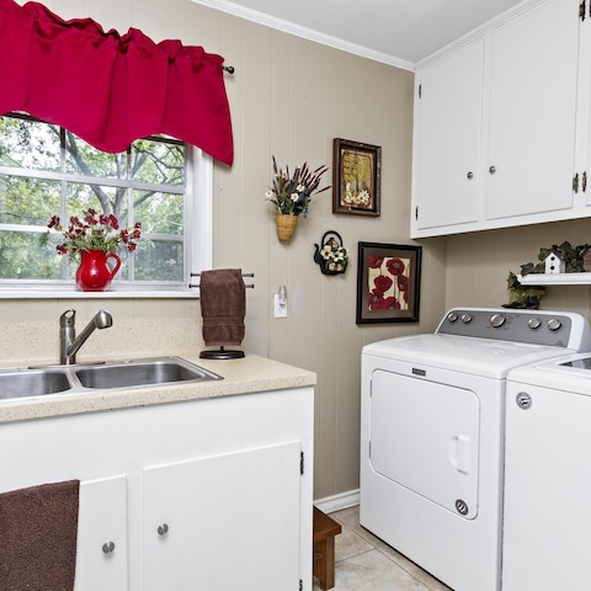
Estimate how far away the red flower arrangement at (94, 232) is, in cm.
180.2
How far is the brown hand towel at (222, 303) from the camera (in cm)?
180.4
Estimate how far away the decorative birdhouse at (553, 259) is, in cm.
211.1
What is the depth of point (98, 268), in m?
1.802
